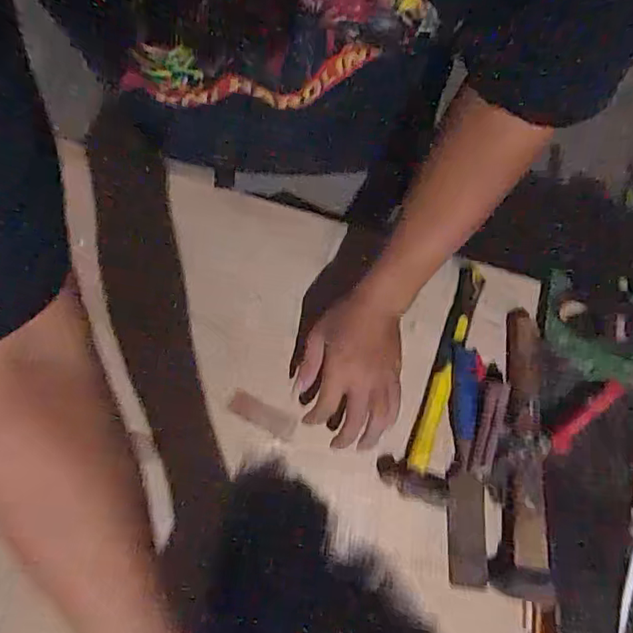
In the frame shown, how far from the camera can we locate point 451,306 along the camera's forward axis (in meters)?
0.646

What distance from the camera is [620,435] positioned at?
21.63 inches

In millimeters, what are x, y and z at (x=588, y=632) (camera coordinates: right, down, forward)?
(259, 300, 501)

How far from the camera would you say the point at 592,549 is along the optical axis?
51.9 cm

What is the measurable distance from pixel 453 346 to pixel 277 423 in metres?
0.226

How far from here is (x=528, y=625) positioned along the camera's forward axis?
516mm

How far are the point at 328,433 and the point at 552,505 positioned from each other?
24.4 centimetres

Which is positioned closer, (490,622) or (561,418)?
(490,622)

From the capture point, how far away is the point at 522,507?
0.549m

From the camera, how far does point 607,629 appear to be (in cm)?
50.2

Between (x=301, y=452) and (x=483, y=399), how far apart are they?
8.51 inches

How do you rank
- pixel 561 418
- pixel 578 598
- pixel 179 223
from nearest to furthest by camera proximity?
pixel 578 598 → pixel 561 418 → pixel 179 223

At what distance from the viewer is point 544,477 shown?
1.827 feet

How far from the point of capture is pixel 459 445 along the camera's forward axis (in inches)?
23.02

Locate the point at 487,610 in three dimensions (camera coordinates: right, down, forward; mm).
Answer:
(169, 291, 522)

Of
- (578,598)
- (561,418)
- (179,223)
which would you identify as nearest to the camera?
(578,598)

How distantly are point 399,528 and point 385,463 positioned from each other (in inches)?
2.70

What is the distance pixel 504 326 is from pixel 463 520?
0.232 metres

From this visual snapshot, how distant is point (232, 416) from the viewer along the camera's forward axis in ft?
1.919

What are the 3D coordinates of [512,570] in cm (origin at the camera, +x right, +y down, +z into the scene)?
(19.7, 25.5, 53.0)

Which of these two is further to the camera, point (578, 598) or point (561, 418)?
point (561, 418)

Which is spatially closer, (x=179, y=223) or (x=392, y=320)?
(x=392, y=320)

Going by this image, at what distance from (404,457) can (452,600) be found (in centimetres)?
14.5
